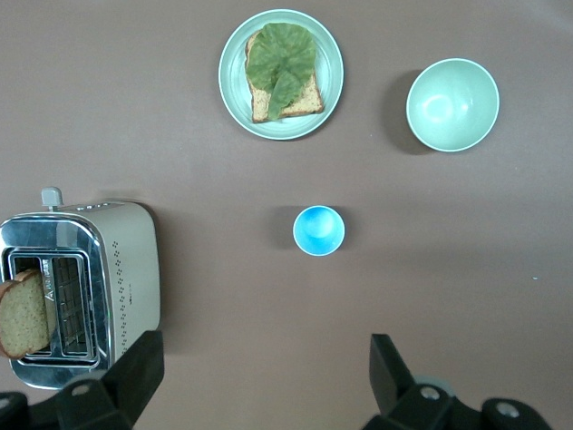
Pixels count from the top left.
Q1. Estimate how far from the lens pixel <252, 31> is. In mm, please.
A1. 563 millimetres

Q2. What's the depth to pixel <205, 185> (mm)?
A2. 616 millimetres

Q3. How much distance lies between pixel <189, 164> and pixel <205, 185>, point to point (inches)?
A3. 1.8 inches

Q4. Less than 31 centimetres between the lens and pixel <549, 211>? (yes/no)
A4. no

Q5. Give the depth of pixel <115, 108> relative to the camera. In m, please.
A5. 0.607 metres

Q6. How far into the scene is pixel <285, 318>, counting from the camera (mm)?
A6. 638 millimetres

